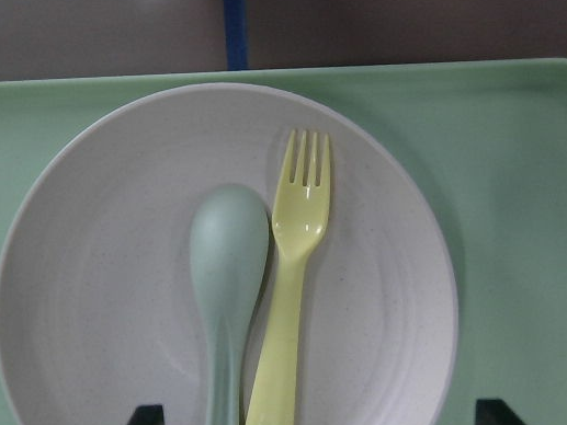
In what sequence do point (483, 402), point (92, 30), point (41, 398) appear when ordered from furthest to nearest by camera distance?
1. point (92, 30)
2. point (41, 398)
3. point (483, 402)

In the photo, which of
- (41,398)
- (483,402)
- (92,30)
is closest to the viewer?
(483,402)

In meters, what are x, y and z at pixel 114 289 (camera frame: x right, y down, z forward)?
(-0.081, 0.037, 0.242)

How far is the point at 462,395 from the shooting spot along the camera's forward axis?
0.772 feet

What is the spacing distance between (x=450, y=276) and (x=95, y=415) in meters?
0.17

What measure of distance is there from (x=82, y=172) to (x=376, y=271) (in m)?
0.14

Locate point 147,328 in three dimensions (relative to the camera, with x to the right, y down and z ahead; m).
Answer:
(-0.065, 0.055, 0.241)

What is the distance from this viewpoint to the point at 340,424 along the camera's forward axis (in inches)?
9.19

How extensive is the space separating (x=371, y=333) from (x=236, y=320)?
2.50 inches

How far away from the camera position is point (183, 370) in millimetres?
239

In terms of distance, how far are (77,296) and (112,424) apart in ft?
0.20

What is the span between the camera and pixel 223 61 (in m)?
0.25

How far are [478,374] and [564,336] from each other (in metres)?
0.04

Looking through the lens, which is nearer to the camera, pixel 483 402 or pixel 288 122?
pixel 483 402

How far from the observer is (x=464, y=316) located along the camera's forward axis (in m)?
0.24

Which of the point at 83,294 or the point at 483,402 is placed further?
the point at 83,294

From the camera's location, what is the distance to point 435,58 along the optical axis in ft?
0.82

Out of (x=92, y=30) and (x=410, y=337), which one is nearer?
(x=410, y=337)

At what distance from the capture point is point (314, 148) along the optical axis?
23.6cm

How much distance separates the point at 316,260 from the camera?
24.0 centimetres

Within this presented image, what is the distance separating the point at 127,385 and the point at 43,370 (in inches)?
1.51

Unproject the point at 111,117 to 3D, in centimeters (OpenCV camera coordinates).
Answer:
(-7.5, -4.1, 22.3)

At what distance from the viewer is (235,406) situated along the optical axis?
9.19 inches
